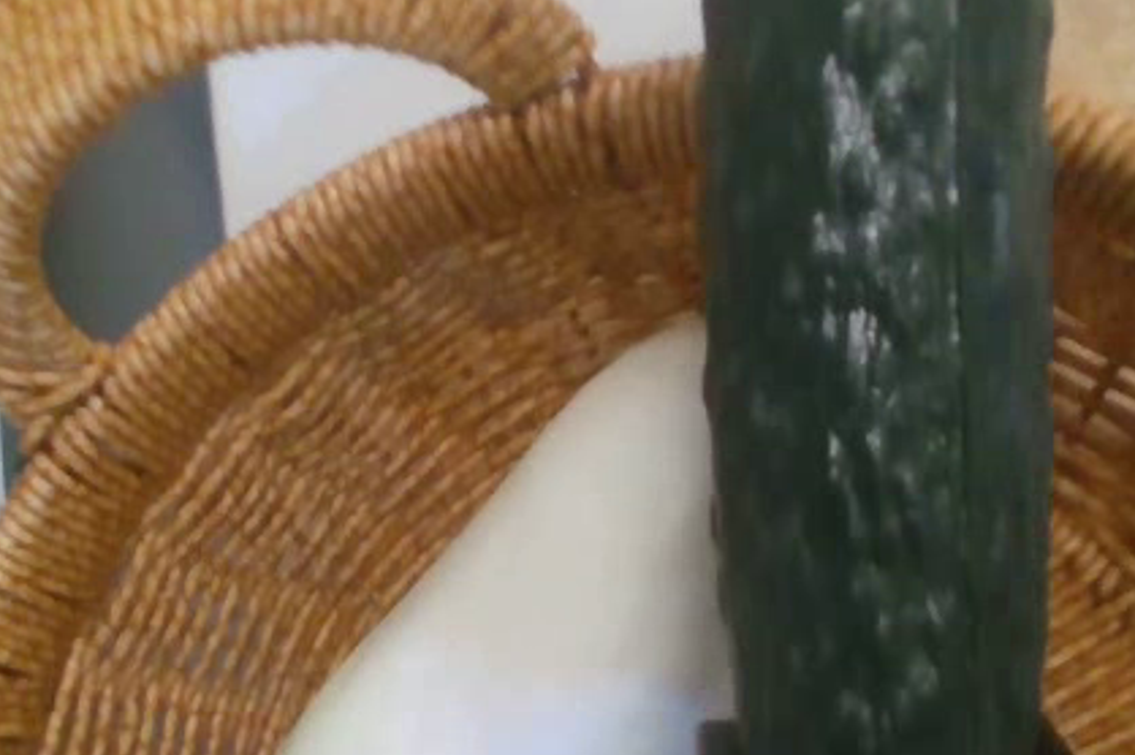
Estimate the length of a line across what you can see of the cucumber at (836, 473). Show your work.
Real size ≈ 3.0 cm
Edges: (718, 473), (1049, 473)
Apparent size = 1049 − 718 = 331 px
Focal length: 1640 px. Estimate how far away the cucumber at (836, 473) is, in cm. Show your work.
Depth = focal length × real size / apparent size = 1640 × 3.0 / 331 = 14.9 cm
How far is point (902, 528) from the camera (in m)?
0.14
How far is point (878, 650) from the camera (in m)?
0.14
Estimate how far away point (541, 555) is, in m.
0.25
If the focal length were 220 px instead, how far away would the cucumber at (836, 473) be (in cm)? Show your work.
Depth = focal length × real size / apparent size = 220 × 3.0 / 331 = 2.0 cm
